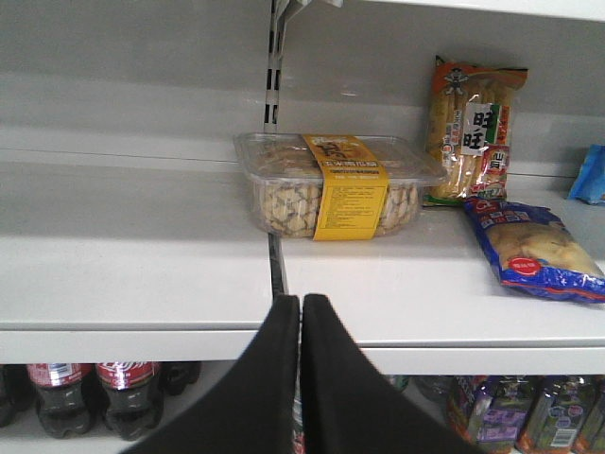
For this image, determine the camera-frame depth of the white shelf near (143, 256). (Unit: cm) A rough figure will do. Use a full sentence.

The distance from the camera to the white shelf near (143, 256) is 49 cm.

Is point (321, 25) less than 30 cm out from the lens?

no

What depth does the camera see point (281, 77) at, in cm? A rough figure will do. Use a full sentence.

From where the picture was taken, point (281, 77) is about 67 cm away.

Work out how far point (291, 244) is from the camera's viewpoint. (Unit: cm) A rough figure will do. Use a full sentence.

The camera sees point (291, 244) at a depth of 54 cm.

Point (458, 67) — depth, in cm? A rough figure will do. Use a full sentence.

The distance between the camera and point (458, 67) comes out to 66 cm.

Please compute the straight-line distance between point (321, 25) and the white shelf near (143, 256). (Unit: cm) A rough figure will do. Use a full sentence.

Measured point to point, point (321, 25) and the white shelf near (143, 256) are 39 cm apart.

